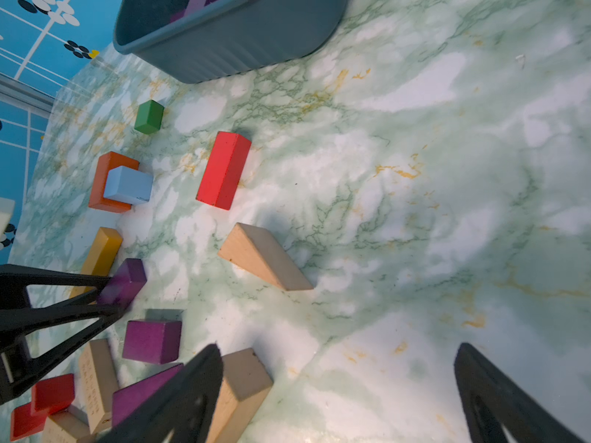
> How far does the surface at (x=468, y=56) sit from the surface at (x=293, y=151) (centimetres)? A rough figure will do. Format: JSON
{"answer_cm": 13}
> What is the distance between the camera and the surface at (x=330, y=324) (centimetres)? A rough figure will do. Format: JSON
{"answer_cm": 15}
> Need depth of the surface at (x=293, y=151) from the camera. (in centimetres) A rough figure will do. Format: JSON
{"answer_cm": 19}
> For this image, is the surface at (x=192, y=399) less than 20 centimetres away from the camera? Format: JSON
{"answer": true}
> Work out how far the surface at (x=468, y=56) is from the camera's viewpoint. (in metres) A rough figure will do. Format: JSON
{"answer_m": 0.13}
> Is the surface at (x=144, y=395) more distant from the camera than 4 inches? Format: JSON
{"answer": true}
